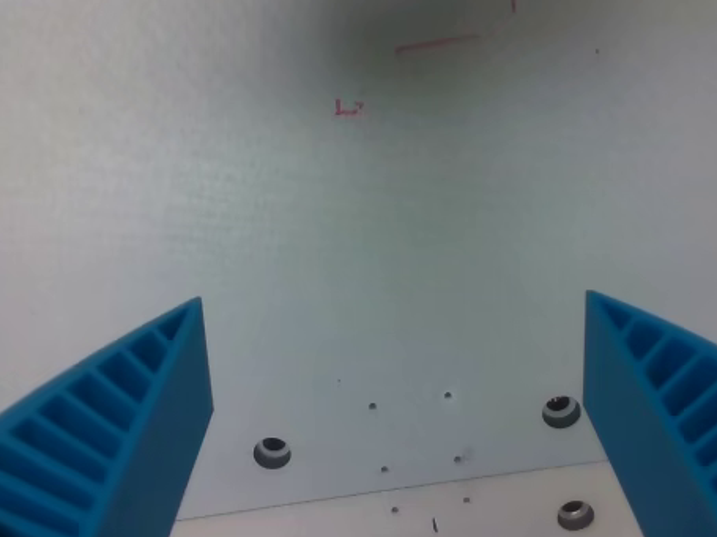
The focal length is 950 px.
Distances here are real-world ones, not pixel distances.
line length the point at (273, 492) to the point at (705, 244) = 19.4 centimeters
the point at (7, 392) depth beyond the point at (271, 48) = 5.4 centimeters
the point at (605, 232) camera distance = 34.4 centimeters
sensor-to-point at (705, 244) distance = 34.6 centimeters
